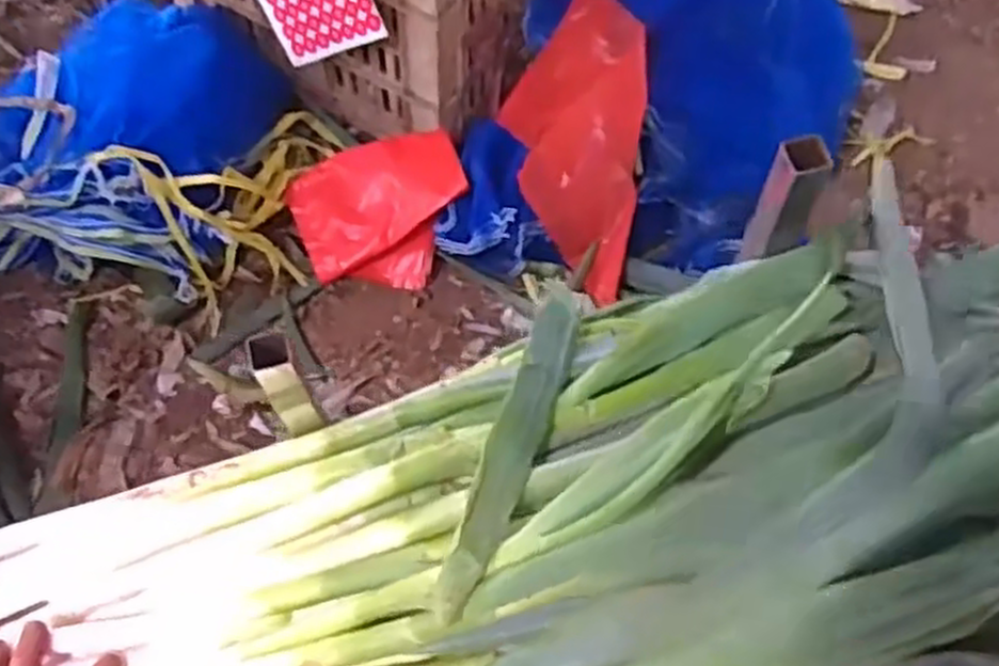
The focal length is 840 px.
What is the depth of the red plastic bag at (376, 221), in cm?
105.1
